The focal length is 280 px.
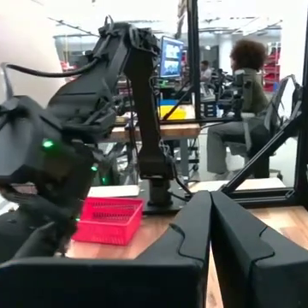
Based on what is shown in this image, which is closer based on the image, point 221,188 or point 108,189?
point 221,188

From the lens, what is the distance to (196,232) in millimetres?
68

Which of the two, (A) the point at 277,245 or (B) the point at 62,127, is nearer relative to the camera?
(A) the point at 277,245

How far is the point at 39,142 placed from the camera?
25.2 cm

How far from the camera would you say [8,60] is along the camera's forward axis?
49.1 cm

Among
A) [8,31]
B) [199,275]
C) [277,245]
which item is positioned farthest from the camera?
[8,31]

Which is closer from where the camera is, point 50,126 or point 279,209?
point 50,126

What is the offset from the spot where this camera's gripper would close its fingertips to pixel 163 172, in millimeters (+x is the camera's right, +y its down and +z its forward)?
(1, 25, 569)

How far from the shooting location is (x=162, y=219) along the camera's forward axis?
67.5 cm

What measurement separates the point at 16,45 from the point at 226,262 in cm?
54.3

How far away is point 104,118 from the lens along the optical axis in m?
0.300

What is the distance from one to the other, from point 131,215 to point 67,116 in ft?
1.387

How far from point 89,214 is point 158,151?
232 millimetres

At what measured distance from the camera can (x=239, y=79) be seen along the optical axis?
1788mm

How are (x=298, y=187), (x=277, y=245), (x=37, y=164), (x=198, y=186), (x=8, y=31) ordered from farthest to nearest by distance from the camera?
(x=198, y=186)
(x=298, y=187)
(x=8, y=31)
(x=37, y=164)
(x=277, y=245)

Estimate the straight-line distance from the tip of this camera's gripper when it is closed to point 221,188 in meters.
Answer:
0.614

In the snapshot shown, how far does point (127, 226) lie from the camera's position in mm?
574

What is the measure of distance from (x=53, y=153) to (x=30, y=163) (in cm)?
2.2

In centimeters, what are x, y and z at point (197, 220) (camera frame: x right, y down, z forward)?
(1.2, 1.8, 7.5)

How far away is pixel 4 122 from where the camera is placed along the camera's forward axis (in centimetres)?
25.7

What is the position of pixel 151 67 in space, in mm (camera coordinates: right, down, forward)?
(-3, -158, 516)

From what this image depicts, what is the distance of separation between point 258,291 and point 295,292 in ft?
0.051

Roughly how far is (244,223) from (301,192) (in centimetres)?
69.0

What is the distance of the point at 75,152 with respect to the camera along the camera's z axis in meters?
0.273

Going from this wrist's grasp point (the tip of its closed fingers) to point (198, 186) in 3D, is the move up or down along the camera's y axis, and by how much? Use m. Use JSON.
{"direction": "down", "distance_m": 0.072}

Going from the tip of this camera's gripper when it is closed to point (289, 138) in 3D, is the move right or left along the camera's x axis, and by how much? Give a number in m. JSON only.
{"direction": "right", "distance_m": 0.301}

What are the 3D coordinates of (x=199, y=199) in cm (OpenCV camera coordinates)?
(1.5, 1.5, 9.1)
